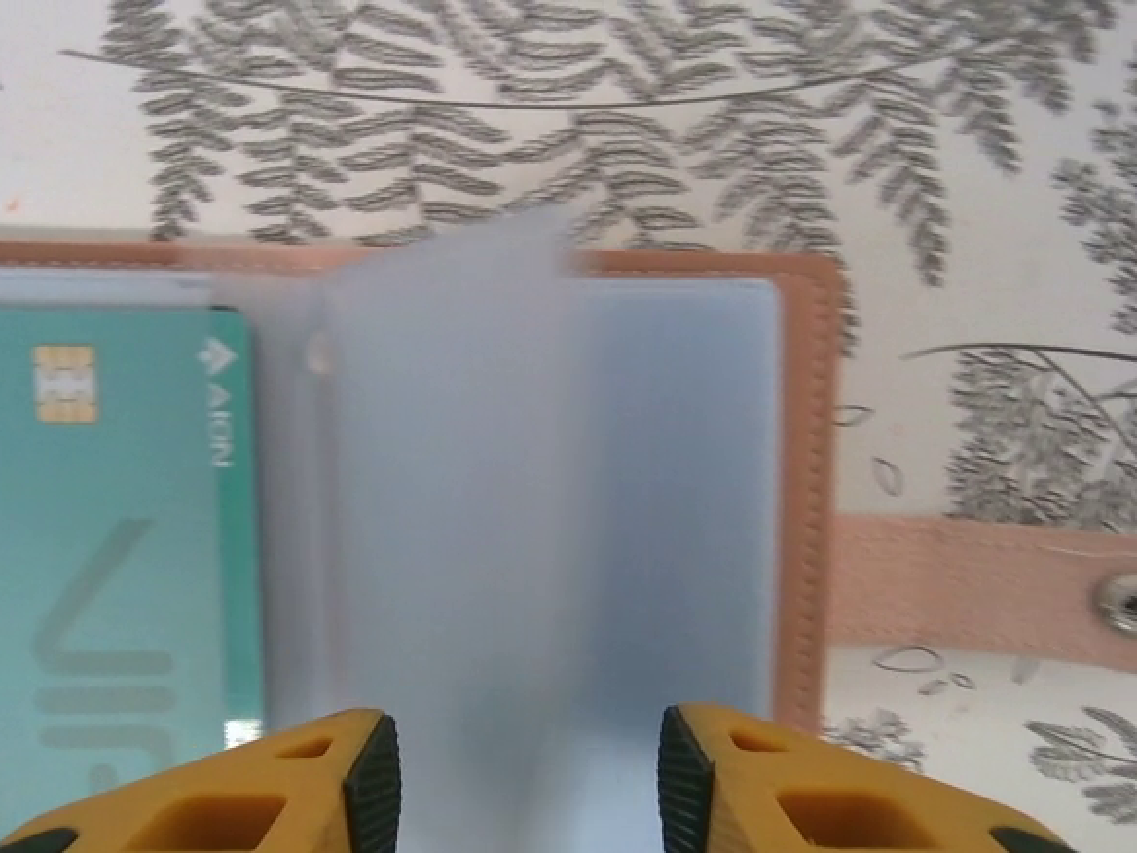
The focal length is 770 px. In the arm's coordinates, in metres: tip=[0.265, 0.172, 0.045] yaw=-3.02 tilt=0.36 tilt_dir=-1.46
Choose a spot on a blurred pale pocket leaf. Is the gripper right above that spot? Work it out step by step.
Blurred pale pocket leaf: pixel (456, 507)
Spot straight below the gripper: (528, 657)
Error right in the image ≈ -0.011 m
Error up in the image ≈ 0.025 m
Image right, in the arm's axes = (cos(yaw), sin(yaw)) = (cos(-3.02), sin(-3.02)) = (-0.993, -0.121)
Image up, in the arm's axes = (-sin(yaw), cos(yaw)) = (0.121, -0.993)
Move = error right × image right + error up × image up = -0.011 × (-0.993, -0.121) + 0.025 × (0.121, -0.993) = (0.014, -0.023) m
Target = tip + move = (0.265, 0.172) + (0.014, -0.023) = (0.279, 0.149) m
Length of the move = √(0.014² + (-0.023)²) = 0.027 m
Lined up (within 0.02 m)? 0.027 ≥ 0.02, so no
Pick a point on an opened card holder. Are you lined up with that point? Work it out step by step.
Opened card holder: pixel (806, 487)
Spot straight below the gripper: (528, 657)
Error right in the image ≈ 0.046 m
Error up in the image ≈ 0.028 m
Image right, in the arm's axes = (cos(yaw), sin(yaw)) = (cos(-3.02), sin(-3.02)) = (-0.993, -0.121)
Image up, in the arm's axes = (-sin(yaw), cos(yaw)) = (0.121, -0.993)
Move = error right × image right + error up × image up = 0.046 × (-0.993, -0.121) + 0.028 × (0.121, -0.993) = (-0.042, -0.033) m
Target = tip + move = (0.265, 0.172) + (-0.042, -0.033) = (0.223, 0.139) m
Length of the move = √((-0.042)² + (-0.033)²) = 0.053 m
Lined up (within 0.02 m)? 0.053 ≥ 0.02, so no
